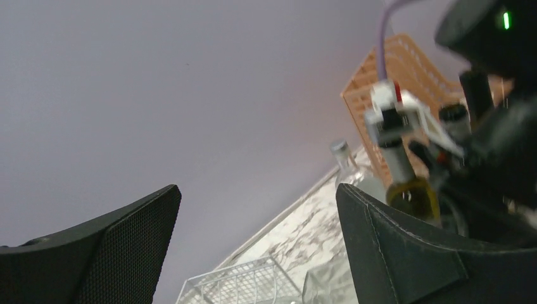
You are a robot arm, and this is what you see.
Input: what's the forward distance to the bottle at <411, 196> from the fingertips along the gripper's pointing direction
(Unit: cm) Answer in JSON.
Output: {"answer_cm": 10.5}
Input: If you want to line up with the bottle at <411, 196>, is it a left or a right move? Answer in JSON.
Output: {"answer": "right"}
